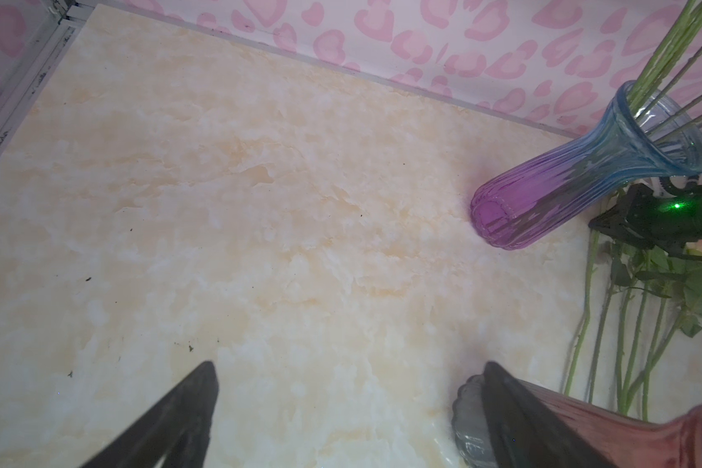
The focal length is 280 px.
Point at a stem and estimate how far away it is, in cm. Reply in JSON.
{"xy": [594, 235], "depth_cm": 50.0}
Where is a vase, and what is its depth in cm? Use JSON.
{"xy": [538, 195], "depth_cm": 35.6}
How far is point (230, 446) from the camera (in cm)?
26.1
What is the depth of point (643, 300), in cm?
46.4
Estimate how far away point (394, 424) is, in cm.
30.5
